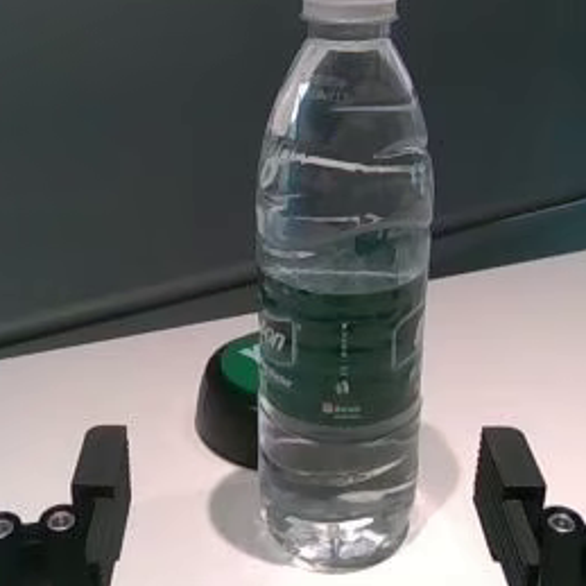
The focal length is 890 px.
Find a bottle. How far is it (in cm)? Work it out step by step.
Pixel: (347, 188)
Edges: (259, 263), (428, 263)
Apparent size = 428 - 259 = 169 px
Real size ≈ 6.0 cm
Depth = focal length × real size / apparent size = 890 × 6.0 / 169 = 31.6 cm
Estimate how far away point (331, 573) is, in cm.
34.4
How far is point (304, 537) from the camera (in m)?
0.343
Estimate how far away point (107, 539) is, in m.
0.150
